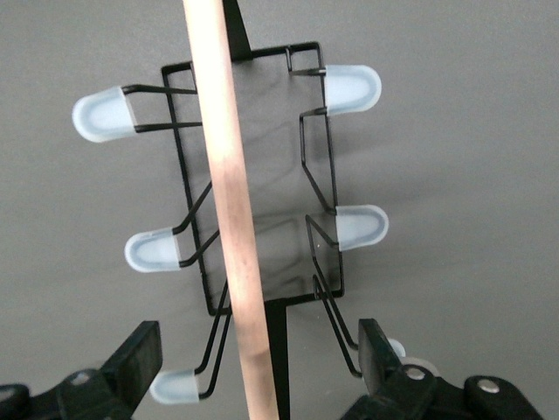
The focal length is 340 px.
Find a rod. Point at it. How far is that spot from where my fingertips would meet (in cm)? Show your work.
Where the fingertips would meet: at (260, 342), depth ~ 16.4 cm
Rod: at (229, 201), depth ~ 12.5 cm
Ahead = object depth - fingertip depth = 12.5 - 16.4 = -3.9 cm
Right of the fingertips ~ -0.9 cm
Down from the fingertips ~ -6.7 cm
Distance = sqrt(ahead**2 + right**2 + down**2) = sqrt((-3.9)**2 + (-0.9)**2 + (-6.7)**2) = 7.8 cm
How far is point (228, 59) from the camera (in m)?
0.118
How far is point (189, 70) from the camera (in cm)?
28.0
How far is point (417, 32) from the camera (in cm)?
27.8
